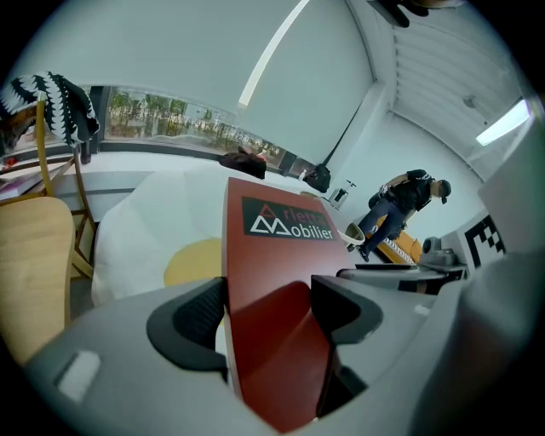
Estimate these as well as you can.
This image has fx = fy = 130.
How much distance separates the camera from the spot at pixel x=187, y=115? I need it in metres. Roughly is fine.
0.63 m
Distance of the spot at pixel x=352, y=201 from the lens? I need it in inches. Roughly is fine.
105 in
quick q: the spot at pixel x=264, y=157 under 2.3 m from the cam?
Yes
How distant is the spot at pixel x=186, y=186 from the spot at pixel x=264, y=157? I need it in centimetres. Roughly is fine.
80 cm
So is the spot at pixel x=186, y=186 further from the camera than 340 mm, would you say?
Yes
